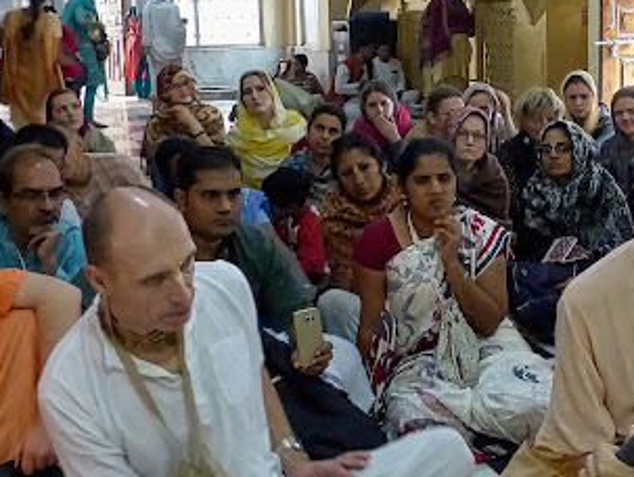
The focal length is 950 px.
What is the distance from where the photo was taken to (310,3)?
15930 millimetres

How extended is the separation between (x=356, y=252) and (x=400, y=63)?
9491 millimetres

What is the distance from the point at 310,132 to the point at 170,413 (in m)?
3.08

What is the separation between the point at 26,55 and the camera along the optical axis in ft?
28.2

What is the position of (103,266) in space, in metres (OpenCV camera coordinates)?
(-0.47, 0.06, 2.19)

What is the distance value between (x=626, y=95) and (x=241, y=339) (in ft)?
12.0

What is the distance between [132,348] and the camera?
7.45 feet

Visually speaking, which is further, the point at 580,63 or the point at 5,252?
the point at 580,63

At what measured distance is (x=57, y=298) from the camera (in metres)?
3.01

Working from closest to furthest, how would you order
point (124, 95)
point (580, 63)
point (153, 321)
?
point (153, 321)
point (580, 63)
point (124, 95)

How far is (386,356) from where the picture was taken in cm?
350

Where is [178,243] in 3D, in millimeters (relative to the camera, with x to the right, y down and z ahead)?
(-303, 8, 2183)

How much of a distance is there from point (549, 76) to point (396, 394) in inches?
286

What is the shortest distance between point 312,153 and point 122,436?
3.16 meters

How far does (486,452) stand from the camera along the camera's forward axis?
131 inches

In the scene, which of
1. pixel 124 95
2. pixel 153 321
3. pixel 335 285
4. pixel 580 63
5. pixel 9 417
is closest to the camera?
pixel 153 321

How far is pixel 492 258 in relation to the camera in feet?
11.4

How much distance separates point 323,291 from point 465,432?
3.95 feet

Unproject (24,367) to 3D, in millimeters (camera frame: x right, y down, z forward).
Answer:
(-850, 371, 2965)

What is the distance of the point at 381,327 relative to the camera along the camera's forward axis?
3548 millimetres

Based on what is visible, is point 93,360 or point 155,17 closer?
point 93,360

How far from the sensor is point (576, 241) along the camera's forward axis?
4.54m
